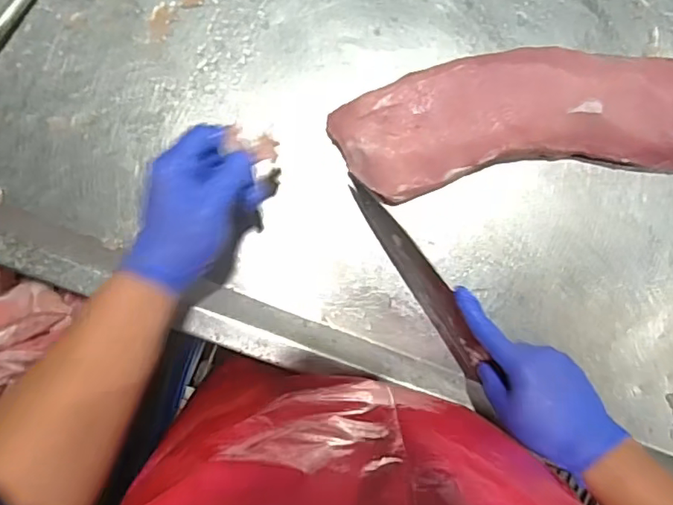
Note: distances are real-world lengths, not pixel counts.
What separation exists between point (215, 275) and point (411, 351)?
20.7 centimetres

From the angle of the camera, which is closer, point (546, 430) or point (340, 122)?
point (546, 430)

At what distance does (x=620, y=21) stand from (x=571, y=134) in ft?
0.513

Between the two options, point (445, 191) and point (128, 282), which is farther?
point (445, 191)

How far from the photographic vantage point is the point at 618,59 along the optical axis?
0.517 meters

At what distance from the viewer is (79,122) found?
0.553 meters

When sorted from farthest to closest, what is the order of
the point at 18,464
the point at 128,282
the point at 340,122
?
the point at 340,122 > the point at 128,282 > the point at 18,464

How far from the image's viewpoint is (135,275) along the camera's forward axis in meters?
0.415

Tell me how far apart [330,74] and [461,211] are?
19.5cm

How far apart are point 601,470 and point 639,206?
29.8 centimetres

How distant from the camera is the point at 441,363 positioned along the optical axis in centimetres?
55.1

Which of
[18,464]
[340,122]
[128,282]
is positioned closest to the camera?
[18,464]

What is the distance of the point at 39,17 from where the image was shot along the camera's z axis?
55.0 centimetres

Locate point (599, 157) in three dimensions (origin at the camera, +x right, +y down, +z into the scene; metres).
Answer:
(0.275, -0.099, 0.538)

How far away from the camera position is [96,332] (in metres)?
0.394

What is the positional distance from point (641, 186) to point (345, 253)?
331 mm

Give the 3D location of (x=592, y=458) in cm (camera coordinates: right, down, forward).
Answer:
(20.4, 16.3, 41.3)

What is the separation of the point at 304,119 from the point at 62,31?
24.0 centimetres

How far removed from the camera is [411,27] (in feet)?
1.823

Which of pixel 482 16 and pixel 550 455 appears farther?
pixel 482 16

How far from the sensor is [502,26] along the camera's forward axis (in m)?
0.556

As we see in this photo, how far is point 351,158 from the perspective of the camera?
0.530 metres

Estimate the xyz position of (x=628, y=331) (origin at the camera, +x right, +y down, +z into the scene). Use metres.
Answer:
(0.320, 0.086, 0.562)
